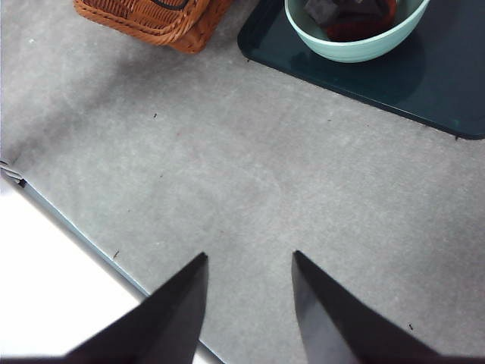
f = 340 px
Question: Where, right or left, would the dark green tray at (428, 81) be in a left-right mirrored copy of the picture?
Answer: Left.

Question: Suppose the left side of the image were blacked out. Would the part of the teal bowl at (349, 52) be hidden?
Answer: No.

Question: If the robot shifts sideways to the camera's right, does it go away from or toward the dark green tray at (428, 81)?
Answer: Toward.

